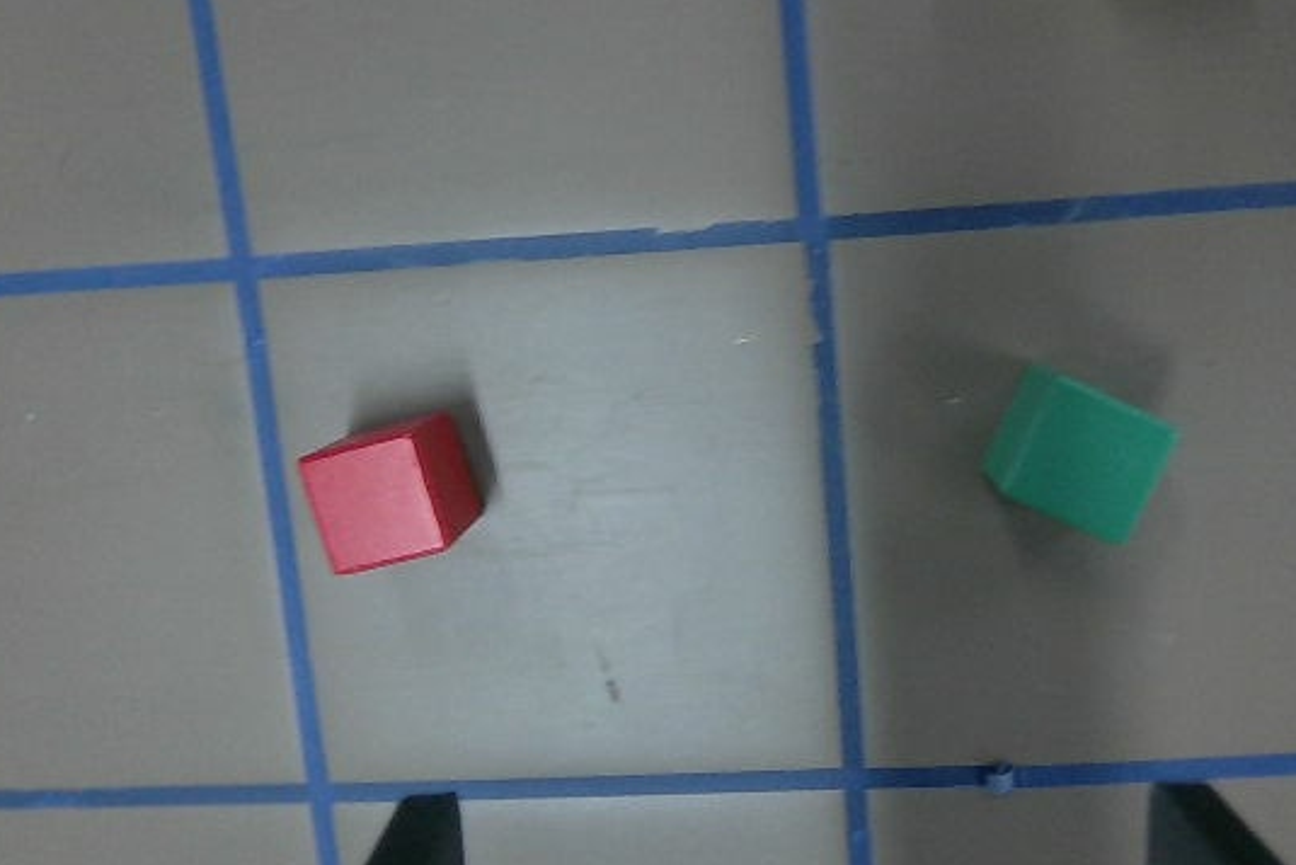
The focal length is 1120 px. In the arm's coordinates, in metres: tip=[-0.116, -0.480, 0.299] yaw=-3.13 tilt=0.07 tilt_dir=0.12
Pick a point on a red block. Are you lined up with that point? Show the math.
Red block: pixel (393, 490)
Where the gripper would land: (795, 456)
Offset right in the picture: about -0.153 m
Offset up in the picture: about -0.003 m
Picture right, in the arm's axes = (cos(yaw), sin(yaw)) = (cos(-3.13), sin(-3.13)) = (-1.000, -0.012)
Picture up, in the arm's axes = (-sin(yaw), cos(yaw)) = (0.012, -1.000)
Move = offset right * picture right + offset up * picture up = -0.153 * (-1.000, -0.012) + (-0.003) * (0.012, -1.000) = (0.153, 0.005) m
Target = tip + move = (-0.116, -0.480) + (0.153, 0.005) = (0.037, -0.475) m
Length of the move = sqrt(0.153^2 + 0.005^2) = 0.153 m
Lined up (within 0.02 m)? 0.153 >= 0.02, so no
